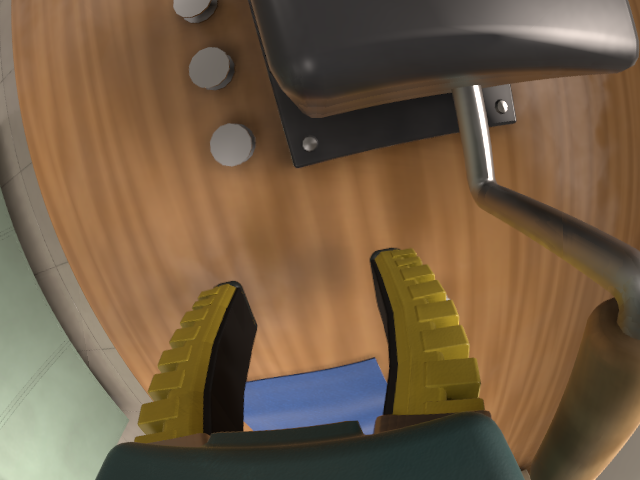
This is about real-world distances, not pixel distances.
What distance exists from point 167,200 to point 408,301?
136 mm

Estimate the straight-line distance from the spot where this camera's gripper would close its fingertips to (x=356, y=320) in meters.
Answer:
0.059

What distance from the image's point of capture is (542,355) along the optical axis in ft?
0.673

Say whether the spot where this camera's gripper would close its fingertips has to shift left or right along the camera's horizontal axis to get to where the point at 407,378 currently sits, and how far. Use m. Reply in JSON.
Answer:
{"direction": "right", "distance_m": 0.025}

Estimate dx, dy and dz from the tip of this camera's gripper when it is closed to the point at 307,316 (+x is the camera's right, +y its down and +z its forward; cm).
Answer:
(-0.3, 2.0, 4.5)

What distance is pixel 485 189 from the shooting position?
6.9 cm

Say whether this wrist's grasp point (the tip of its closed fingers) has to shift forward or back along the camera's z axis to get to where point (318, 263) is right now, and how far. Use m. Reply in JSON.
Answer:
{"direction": "forward", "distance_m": 0.033}

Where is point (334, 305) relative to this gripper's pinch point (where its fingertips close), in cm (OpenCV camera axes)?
(1.3, 1.2, 4.3)

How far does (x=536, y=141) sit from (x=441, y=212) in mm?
76

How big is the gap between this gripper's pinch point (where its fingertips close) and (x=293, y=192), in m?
0.055

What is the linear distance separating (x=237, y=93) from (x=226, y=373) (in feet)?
0.413

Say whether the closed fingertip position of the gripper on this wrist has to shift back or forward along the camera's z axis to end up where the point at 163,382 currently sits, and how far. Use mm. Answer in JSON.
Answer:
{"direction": "back", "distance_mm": 60}

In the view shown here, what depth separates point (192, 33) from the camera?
4.93 inches

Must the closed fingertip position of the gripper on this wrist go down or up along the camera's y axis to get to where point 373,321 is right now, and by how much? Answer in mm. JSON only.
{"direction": "down", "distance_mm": 24}

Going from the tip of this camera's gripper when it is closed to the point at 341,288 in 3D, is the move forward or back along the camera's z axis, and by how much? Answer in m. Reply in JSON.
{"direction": "forward", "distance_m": 0.039}

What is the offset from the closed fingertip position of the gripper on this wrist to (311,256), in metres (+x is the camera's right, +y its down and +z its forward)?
(0.000, -0.017, 0.031)

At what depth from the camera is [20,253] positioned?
86.9 cm

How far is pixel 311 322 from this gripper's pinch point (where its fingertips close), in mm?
53

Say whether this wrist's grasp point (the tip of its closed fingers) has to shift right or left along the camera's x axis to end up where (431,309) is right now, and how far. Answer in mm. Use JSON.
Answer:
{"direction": "right", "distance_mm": 37}

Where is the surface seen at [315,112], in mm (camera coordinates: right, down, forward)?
(-1, -37, 83)
